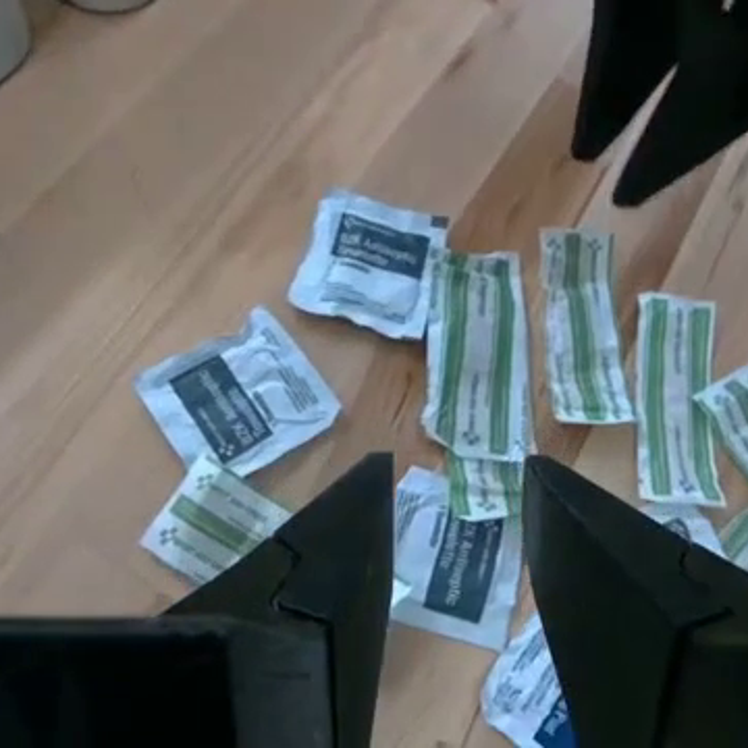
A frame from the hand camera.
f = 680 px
The vertical direction in the image that takes the gripper toward the green strip at (227, 537) is down.
Going from the green-white strip at (676, 323) to the green strip at (227, 537) in camera left/right, up/down and forward/back terms: 17.0 cm to the left, 7.4 cm down and 6.1 cm back.
